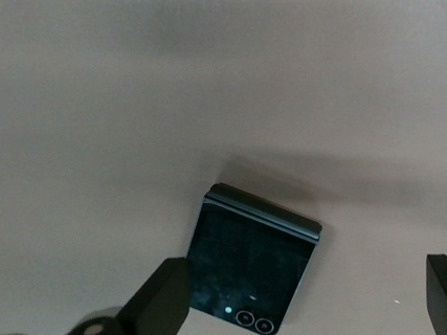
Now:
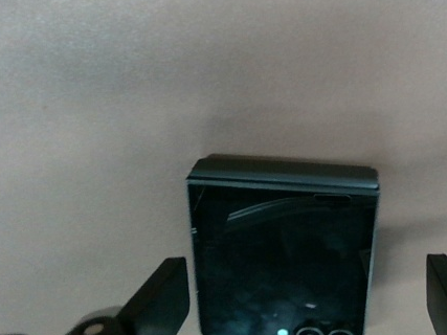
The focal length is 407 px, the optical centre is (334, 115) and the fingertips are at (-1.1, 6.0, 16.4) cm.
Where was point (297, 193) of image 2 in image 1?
[269, 226]
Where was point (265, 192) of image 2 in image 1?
[249, 220]
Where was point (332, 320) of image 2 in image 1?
[263, 311]
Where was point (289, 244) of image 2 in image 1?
[252, 255]
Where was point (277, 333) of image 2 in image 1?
[225, 308]
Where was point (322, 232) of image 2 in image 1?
[276, 255]
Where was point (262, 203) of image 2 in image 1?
[245, 225]
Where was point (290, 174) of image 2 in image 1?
[269, 214]
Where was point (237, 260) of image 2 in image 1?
[216, 254]
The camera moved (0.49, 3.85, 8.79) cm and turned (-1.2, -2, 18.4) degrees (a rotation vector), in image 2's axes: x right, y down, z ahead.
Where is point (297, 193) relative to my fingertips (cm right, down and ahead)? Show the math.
In image 1: (269, 226)
Lens distortion: small
Without the rotation = (269, 226) rotated by (1.2, 2, -18.4) degrees = (320, 229)
Disparity in y = 229 − 193 = 36 px
Pixels from centre = 229 − 115 = 114 px
Depth = (focal length × move down − pixels from centre × move ahead) ÷ disparity = (407 × 3.85 − 114 × 8.79) ÷ 36 = (1566.95 − 1002.06) ÷ 36 = 564.89 ÷ 36 = 15.7 cm
Right of the camera = (x − centre x) × depth ÷ focal length = (297 − 334) × 15.7 ÷ 407 = -1.4 cm
Down from the camera = (y − centre y) × depth ÷ focal length = (193 − 115) × 15.7 ÷ 407 = 3.0 cm
Offset = (right, down, depth) − fingertips = (-1.4, 3.0, 15.7) − (-1.1, 6.0, 16.4) = (-0.3, -3.0, -0.7) cm
Between the fingers? no
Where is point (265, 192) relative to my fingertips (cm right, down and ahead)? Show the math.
In image 1: (249, 220)
Lens distortion: small
Without the rotation = (249, 220) rotated by (1.2, 2, -18.4) degrees = (300, 230)
Disparity in y = 230 − 192 = 38 px
Pixels from centre = 230 − 115 = 115 px
Depth = (focal length × move down − pixels from centre × move ahead) ÷ disparity = (407 × 3.85 − 115 × 8.79) ÷ 38 = (1566.95 − 1010.85) ÷ 38 = 556.1 ÷ 38 = 14.6 cm
Right of the camera = (x − centre x) × depth ÷ focal length = (265 − 334) × 14.6 ÷ 407 = -2.5 cm
Down from the camera = (y − centre y) × depth ÷ focal length = (192 − 115) × 14.6 ÷ 407 = 2.8 cm
Offset = (right, down, depth) − fingertips = (-2.5, 2.8, 14.6) − (-1.1, 6.0, 16.4) = (-1.4, -3.2, -1.8) cm
Between the fingers? no
